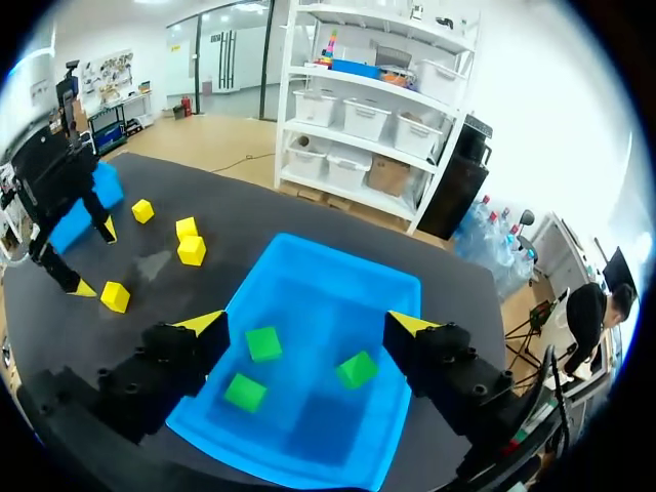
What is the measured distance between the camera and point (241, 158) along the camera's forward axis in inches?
77.04

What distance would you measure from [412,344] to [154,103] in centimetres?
446.0

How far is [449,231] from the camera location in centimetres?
144.0

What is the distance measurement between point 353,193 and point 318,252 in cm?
132.7

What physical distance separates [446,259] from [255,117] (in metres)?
3.409

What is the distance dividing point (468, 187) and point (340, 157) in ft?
3.024

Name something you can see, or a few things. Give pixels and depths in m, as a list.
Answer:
- blue plastic bin (329,275): 0.251 m

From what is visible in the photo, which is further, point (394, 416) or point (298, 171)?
point (298, 171)

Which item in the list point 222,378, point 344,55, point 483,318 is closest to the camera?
point 222,378

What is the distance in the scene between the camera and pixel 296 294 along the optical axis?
0.867 feet

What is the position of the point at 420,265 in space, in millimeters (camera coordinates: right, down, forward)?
(179, 46, 335)

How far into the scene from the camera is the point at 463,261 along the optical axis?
0.360 metres

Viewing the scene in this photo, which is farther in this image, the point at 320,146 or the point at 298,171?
the point at 298,171

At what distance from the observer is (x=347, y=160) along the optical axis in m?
1.358

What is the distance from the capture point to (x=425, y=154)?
1.138 metres

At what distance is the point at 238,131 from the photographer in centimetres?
247.0

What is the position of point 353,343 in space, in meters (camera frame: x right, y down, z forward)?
(0.044, 0.121, 0.227)

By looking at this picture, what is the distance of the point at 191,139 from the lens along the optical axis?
2226 mm
